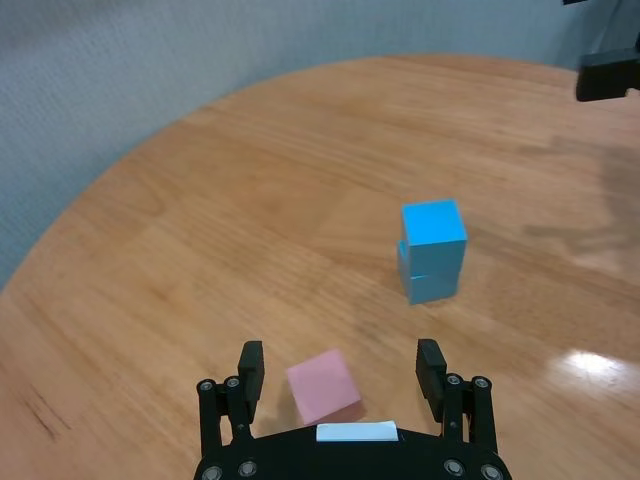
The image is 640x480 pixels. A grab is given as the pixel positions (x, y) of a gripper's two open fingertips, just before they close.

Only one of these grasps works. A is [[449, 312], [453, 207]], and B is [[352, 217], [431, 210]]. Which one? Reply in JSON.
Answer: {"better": "A", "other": "misses"}

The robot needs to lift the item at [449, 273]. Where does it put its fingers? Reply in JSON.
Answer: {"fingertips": [[386, 260], [474, 250]]}

